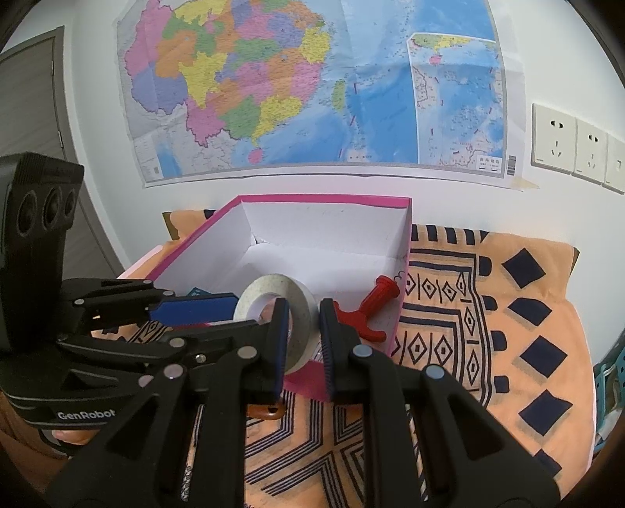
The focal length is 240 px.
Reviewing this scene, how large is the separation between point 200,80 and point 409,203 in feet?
1.46

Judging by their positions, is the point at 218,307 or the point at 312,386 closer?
the point at 218,307

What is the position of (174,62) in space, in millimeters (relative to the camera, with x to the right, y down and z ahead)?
(-286, -407, 358)

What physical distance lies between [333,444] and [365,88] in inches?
16.40

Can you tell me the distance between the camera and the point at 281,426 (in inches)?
7.48

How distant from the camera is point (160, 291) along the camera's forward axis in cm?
13.3

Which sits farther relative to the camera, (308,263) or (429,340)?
(308,263)

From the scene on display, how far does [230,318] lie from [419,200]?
11.92 inches

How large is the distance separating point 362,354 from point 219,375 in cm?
4.9

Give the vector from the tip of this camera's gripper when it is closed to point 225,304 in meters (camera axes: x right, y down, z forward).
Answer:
(-0.051, 0.002, 0.017)

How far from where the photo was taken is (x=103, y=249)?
1.09 m

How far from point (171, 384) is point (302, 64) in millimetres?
387

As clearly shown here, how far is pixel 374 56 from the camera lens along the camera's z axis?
0.771 ft

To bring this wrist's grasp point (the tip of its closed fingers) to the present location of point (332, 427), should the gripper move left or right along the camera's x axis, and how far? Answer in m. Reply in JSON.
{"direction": "right", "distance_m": 0.027}

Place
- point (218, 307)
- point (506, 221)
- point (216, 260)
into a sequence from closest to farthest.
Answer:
1. point (218, 307)
2. point (506, 221)
3. point (216, 260)

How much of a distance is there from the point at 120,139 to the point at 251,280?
2.471 feet

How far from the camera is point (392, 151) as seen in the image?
0.30 m

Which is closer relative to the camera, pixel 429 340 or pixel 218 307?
pixel 218 307

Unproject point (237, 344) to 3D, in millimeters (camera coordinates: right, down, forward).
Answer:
(-32, 48, 107)

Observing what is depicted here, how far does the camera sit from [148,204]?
0.72m

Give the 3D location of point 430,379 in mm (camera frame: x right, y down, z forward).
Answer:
(41, 43, 61)

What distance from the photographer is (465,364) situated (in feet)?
0.65

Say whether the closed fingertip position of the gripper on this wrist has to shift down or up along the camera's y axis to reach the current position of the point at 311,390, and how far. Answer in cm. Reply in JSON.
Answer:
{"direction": "down", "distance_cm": 9.7}

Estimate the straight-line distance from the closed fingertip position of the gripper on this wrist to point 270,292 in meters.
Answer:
0.02

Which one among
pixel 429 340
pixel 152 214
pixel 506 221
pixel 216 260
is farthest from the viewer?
pixel 152 214

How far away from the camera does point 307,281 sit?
360 mm

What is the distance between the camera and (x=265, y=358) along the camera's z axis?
0.08 m
